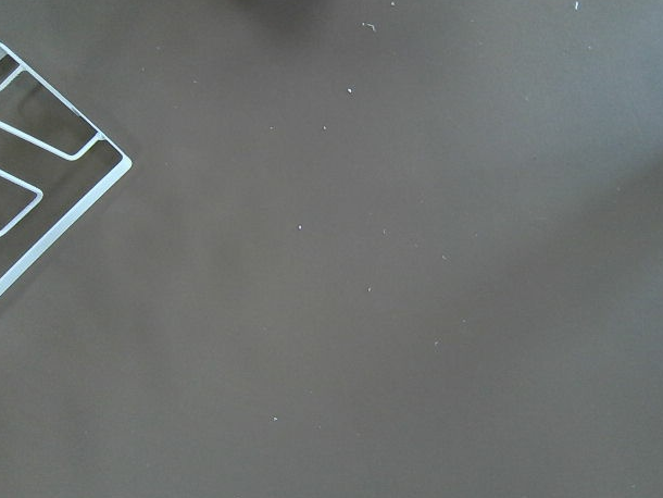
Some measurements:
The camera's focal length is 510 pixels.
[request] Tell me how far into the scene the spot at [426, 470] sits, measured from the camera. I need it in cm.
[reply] 34.1
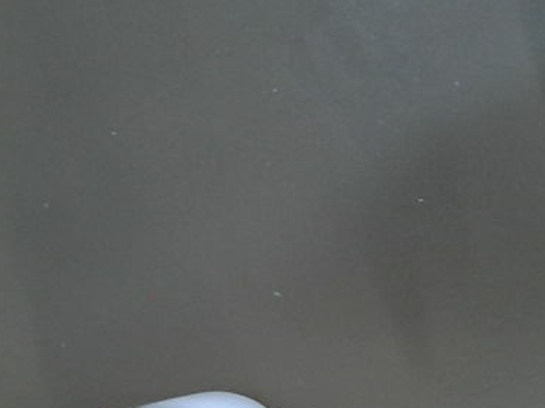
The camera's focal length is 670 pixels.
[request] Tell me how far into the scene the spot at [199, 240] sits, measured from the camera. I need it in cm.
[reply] 23.8
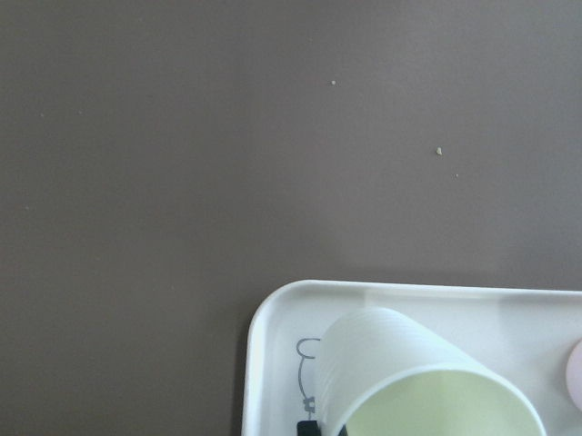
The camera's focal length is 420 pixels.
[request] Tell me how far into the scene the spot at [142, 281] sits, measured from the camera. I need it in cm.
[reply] 24.7
